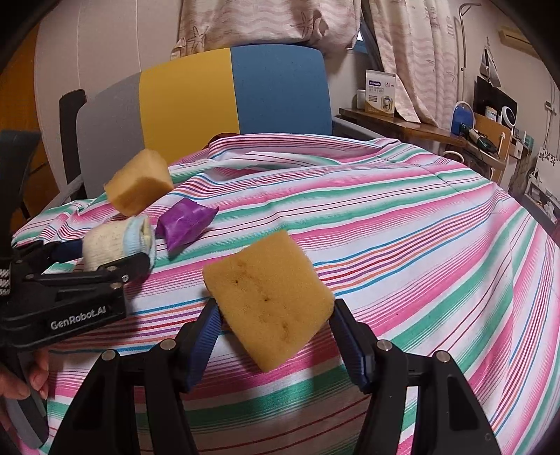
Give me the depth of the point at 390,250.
The depth is 17.6 centimeters.
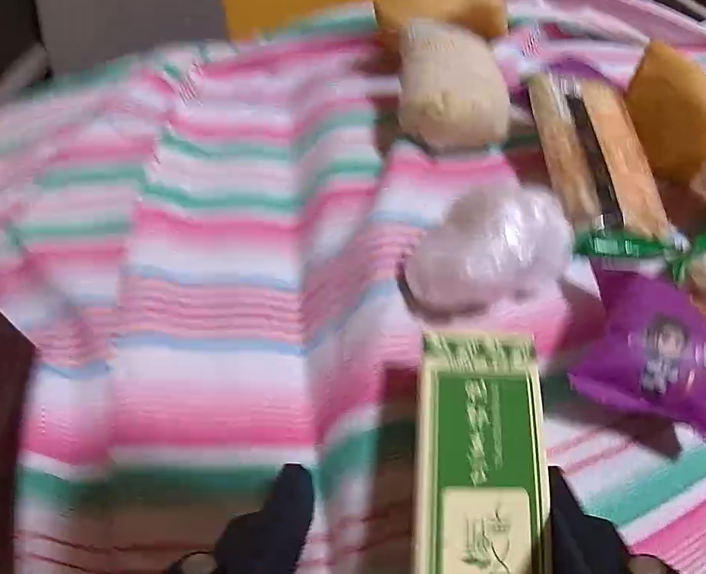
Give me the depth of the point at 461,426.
The depth is 10.3 centimeters.
